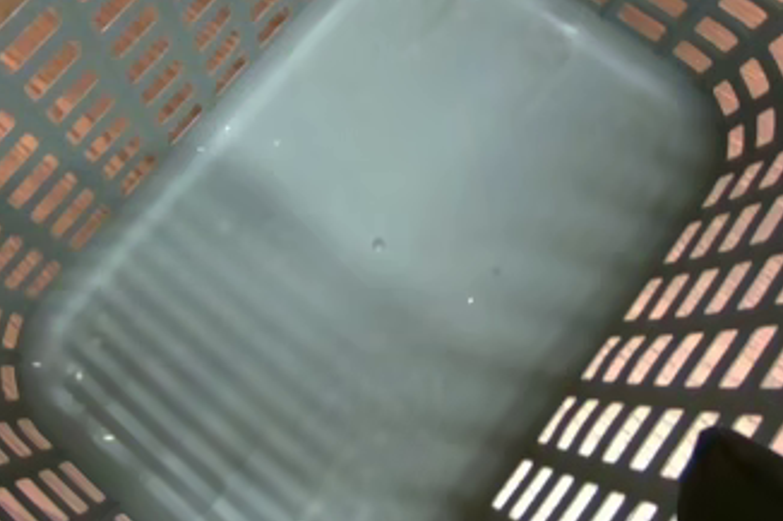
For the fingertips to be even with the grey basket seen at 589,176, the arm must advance 26.2 cm.
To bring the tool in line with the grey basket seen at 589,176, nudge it right.
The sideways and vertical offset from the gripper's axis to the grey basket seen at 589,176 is 13.8 cm right and 8.5 cm down.
